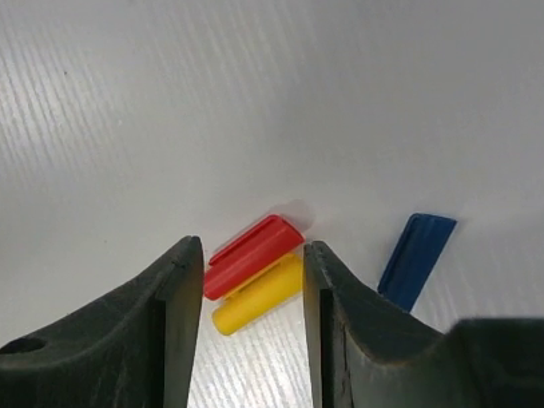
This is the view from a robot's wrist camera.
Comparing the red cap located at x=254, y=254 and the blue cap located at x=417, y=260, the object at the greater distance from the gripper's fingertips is the blue cap.
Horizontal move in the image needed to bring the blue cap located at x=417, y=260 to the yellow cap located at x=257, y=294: left.
